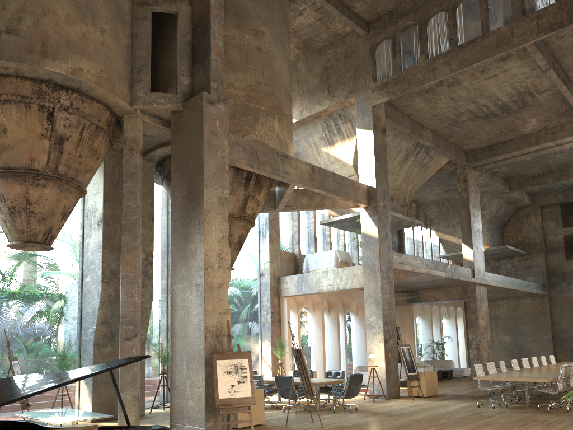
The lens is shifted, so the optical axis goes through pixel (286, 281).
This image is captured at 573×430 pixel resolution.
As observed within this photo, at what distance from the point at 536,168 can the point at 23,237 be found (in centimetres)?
2165

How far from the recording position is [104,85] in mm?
8995

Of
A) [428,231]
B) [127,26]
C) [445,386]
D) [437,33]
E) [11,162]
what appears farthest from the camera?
[428,231]

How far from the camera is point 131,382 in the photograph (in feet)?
30.4

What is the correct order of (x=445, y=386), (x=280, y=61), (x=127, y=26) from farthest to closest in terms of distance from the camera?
(x=445, y=386) → (x=280, y=61) → (x=127, y=26)

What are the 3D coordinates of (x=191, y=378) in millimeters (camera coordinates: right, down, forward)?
(-1746, 1778, 8997)

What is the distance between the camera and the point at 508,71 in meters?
14.3

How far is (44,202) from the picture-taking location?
928 cm

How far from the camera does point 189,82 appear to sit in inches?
393

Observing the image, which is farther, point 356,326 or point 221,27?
point 356,326

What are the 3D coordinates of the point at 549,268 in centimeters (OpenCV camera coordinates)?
(1430, -71, 2670)

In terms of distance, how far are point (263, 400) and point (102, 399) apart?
12.8 ft

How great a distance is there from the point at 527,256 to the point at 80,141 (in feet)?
81.5

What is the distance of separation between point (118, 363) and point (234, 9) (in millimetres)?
11909

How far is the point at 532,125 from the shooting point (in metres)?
18.0

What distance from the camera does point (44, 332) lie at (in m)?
40.0

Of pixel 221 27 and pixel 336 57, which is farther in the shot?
pixel 336 57

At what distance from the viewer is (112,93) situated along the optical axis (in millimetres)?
9149

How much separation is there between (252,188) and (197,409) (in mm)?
6003

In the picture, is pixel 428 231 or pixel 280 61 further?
pixel 428 231

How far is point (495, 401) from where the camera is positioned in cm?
1188

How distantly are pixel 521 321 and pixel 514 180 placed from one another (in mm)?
7940

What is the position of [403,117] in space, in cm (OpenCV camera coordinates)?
(399, -559, 1681)
